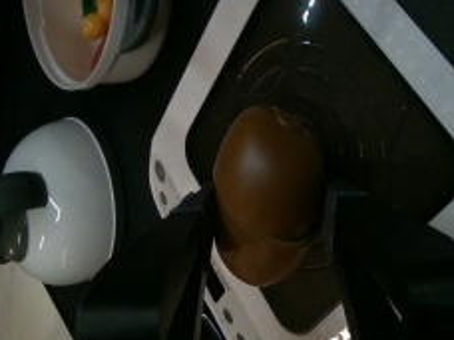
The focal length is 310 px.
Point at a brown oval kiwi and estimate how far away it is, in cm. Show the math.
Position in the image: (267, 191)
Edge pixels: (216, 195), (321, 195)
Span in the image = 321 − 216 = 105 px
Real span ≈ 4.2 cm
Distance = focal length × real span / span in the image = 310 × 4.2 / 105 = 12.4 cm
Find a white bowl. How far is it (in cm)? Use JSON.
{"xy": [54, 231], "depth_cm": 24.7}
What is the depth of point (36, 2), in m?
0.237
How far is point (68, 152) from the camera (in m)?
0.263
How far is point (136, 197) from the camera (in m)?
0.271
